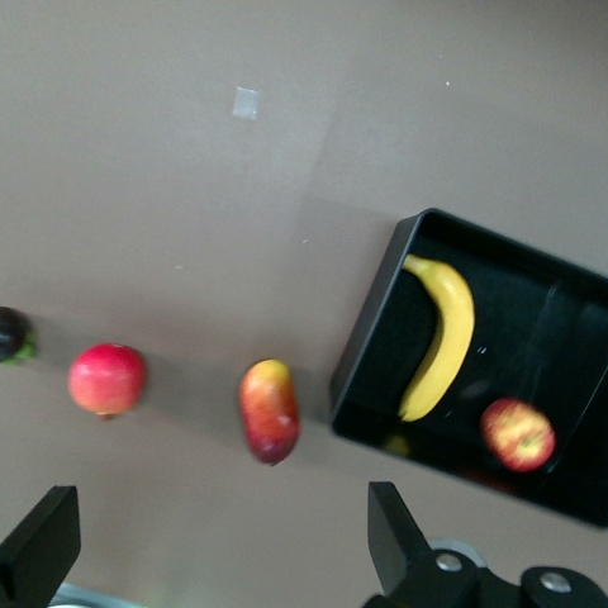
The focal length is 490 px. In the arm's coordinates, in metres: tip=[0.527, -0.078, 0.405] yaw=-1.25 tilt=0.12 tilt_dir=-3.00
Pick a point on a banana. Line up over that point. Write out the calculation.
Banana: at (442, 332)
Going straight down, the gripper lands at: (255, 291)
Offset right in the picture ≈ 0.204 m
Offset up in the picture ≈ -0.042 m
Picture right, in the arm's axes = (cos(yaw), sin(yaw)) = (cos(-1.25), sin(-1.25)) = (0.315, -0.949)
Picture up, in the arm's axes = (-sin(yaw), cos(yaw)) = (0.949, 0.315)
Move = offset right · picture right + offset up · picture up = 0.204 · (0.315, -0.949) + (-0.042) · (0.949, 0.315) = (0.024, -0.207) m
New position = tip + move = (0.527, -0.078) + (0.024, -0.207) = (0.551, -0.285) m
Distance to move = √(0.024² + (-0.207)²) = 0.208 m
Already lined up (within 0.02 m)? 0.208 ≥ 0.02, so no
